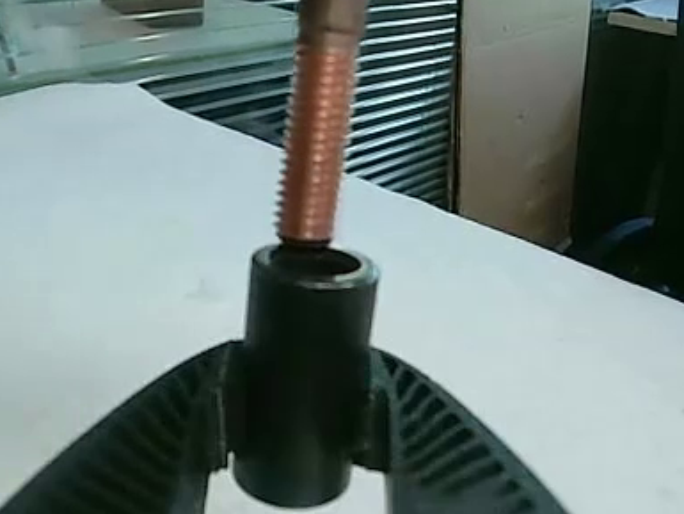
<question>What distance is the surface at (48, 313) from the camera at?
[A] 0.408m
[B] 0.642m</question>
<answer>A</answer>
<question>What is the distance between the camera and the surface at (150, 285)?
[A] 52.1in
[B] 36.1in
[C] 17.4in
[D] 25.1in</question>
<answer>C</answer>
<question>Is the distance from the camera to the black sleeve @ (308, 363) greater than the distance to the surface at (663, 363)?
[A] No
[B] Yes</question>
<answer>A</answer>
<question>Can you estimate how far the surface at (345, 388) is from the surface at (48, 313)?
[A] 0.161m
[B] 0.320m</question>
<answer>B</answer>
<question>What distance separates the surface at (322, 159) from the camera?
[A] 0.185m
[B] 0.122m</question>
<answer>B</answer>
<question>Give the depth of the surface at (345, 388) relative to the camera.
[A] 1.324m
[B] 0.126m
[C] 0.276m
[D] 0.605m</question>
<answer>B</answer>
